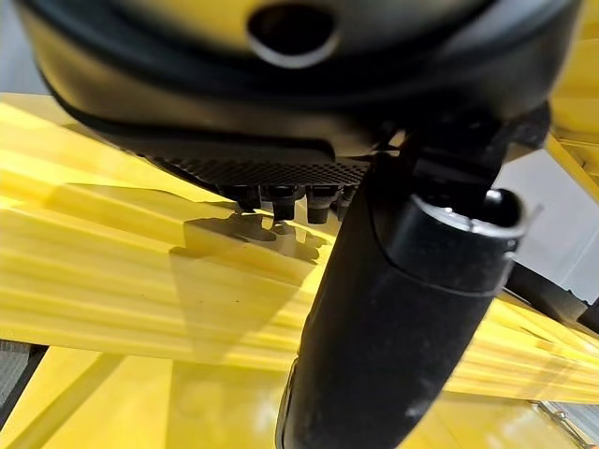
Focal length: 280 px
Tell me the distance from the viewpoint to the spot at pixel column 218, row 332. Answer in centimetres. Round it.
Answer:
10 cm
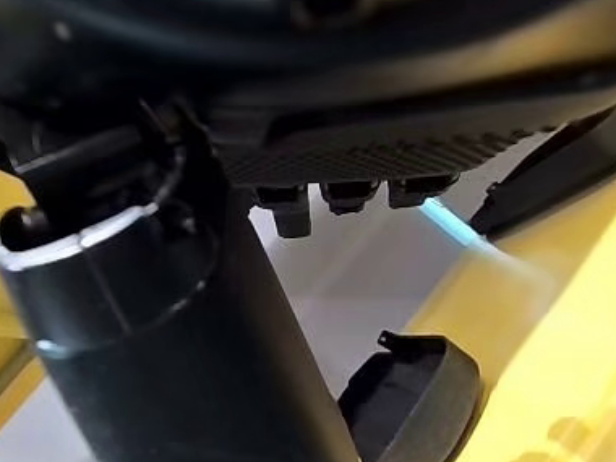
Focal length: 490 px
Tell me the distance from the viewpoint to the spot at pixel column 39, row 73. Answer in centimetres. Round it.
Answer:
5 cm
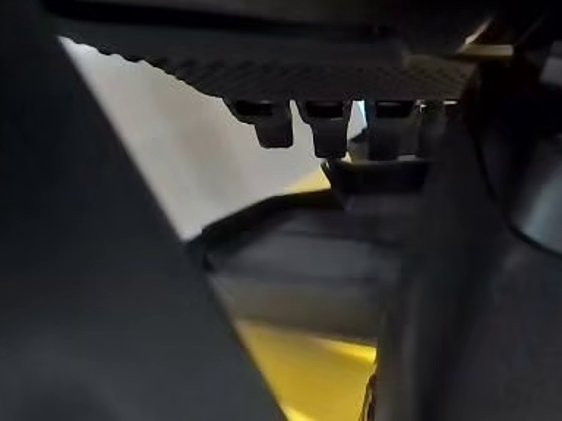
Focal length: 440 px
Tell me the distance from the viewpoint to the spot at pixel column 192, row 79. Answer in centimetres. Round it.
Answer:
8 cm
